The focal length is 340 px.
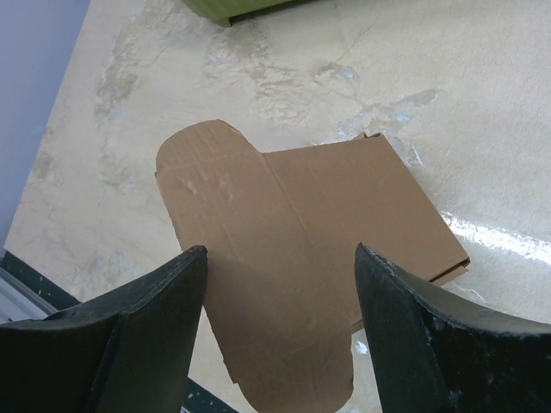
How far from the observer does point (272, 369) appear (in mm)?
140

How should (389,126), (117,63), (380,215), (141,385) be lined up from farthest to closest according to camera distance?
(117,63) > (389,126) > (380,215) > (141,385)

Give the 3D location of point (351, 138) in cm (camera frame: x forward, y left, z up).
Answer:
(31.7, -6.5, 6.8)

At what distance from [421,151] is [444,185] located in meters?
0.035

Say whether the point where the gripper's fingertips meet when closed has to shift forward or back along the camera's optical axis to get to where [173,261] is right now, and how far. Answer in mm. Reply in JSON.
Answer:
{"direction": "back", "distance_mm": 29}

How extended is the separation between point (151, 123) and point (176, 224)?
32.9cm

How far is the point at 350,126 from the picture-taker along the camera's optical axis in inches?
12.57

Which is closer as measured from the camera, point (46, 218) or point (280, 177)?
point (280, 177)

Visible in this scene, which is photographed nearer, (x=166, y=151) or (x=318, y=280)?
(x=318, y=280)

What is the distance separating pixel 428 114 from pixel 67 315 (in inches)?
11.69

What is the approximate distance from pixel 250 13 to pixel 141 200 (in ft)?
0.862

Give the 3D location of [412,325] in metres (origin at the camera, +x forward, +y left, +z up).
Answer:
(0.082, -0.032, -0.028)

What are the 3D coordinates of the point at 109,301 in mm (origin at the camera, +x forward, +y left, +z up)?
(85, 44, -23)

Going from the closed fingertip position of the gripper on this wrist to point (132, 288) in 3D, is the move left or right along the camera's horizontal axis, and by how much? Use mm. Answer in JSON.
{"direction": "left", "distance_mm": 41}

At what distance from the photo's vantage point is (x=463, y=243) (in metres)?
0.263

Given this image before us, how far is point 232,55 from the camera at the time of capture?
399 mm

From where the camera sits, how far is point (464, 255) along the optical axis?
0.208 meters

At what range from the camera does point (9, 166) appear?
0.541 metres

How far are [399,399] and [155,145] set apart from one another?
1.353 feet

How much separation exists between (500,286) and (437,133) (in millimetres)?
130

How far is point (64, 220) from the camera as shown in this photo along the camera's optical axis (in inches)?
19.22

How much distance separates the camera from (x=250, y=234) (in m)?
0.164

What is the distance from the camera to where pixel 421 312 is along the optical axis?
78mm

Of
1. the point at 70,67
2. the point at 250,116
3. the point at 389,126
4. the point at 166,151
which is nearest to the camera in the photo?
the point at 166,151

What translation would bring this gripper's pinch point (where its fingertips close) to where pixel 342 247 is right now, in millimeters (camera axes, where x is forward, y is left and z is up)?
(31, -33, -1)

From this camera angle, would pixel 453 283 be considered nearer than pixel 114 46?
Yes

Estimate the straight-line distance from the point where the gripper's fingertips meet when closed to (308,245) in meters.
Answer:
0.026
